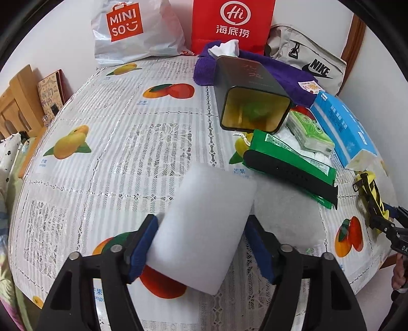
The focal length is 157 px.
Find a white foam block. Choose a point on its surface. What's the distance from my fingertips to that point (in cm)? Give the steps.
Where the fingertips would meet: pixel (201, 217), depth ~ 13.1 cm
White foam block: pixel (204, 229), depth ~ 9.3 cm
Ahead = object depth - fingertip depth = 9.3 - 13.1 = -3.8 cm
Right of the fingertips ~ 0.2 cm
Down from the fingertips ~ -0.2 cm
Total distance = sqrt(ahead**2 + right**2 + down**2) = sqrt((-3.8)**2 + 0.2**2 + (-0.2)**2) = 3.8 cm
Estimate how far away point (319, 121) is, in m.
0.235
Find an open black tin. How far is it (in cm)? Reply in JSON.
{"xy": [252, 102], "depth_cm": 14.9}
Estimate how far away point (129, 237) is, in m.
0.083
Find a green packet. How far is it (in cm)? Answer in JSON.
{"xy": [288, 155], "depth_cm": 15.4}
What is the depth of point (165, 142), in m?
0.166
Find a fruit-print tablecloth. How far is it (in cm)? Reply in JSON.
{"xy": [127, 152], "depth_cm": 15.4}
